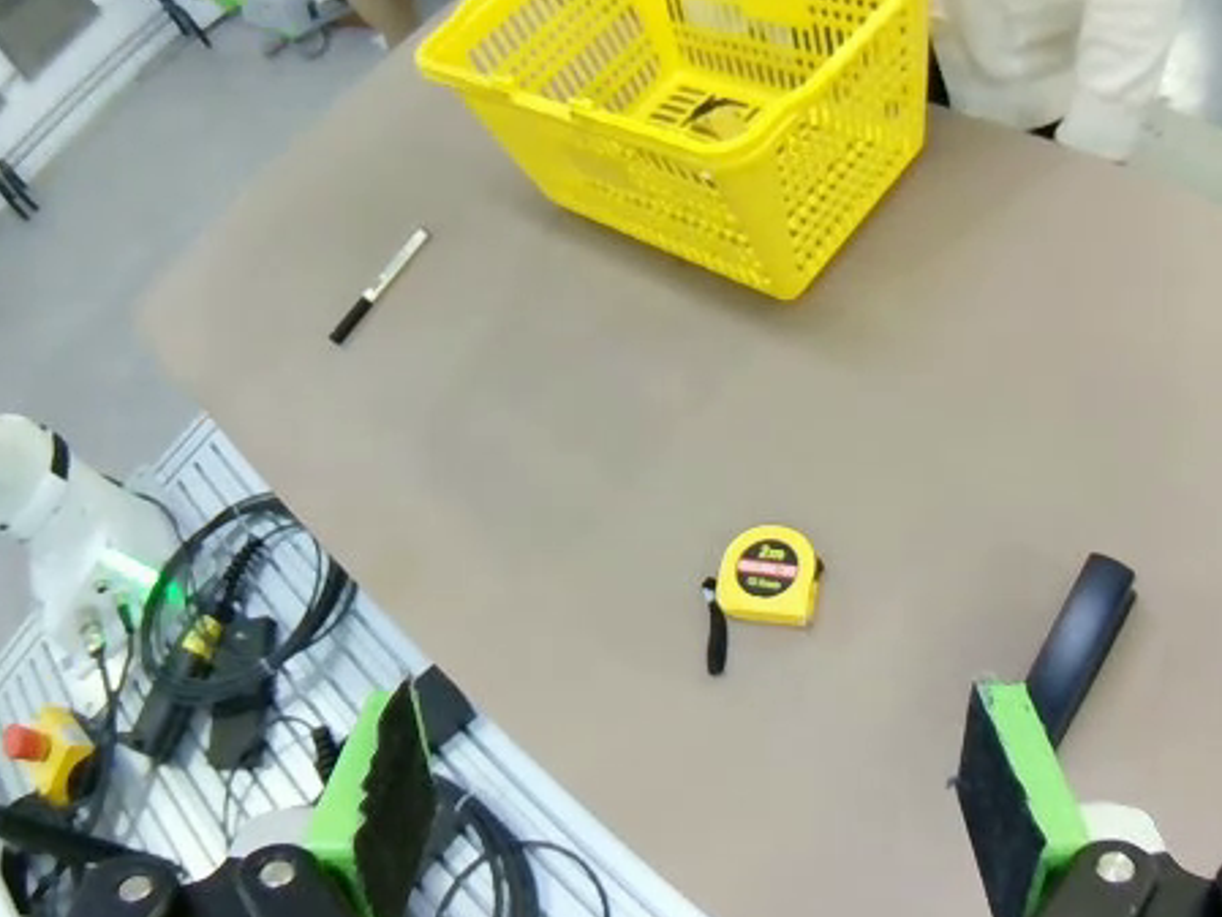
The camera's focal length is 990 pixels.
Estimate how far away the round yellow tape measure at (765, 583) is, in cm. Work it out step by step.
True size ≈ 7.4 cm
Endpoints: (711, 614), (815, 555)
Apparent size = √((815 - 711)² + (614 - 555)²) = 120 px
Depth = focal length × true size / apparent size = 990 × 7.4 / 120 = 61.0 cm
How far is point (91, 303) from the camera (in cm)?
278.3
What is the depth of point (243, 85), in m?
3.25
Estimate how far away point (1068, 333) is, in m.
0.63
